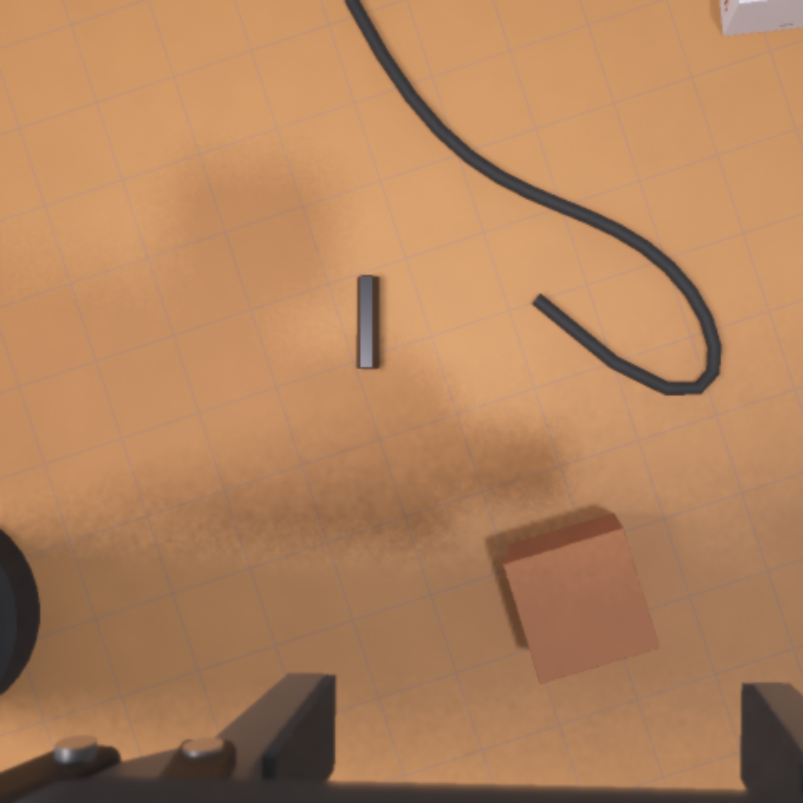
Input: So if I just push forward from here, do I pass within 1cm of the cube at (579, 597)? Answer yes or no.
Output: no
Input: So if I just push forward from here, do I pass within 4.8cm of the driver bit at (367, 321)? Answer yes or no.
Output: no
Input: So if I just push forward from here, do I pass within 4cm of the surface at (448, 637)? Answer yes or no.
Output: no
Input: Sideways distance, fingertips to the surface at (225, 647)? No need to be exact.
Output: left 5in
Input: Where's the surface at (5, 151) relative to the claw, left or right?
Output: left
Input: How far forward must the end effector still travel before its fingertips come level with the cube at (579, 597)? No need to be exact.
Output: 7in
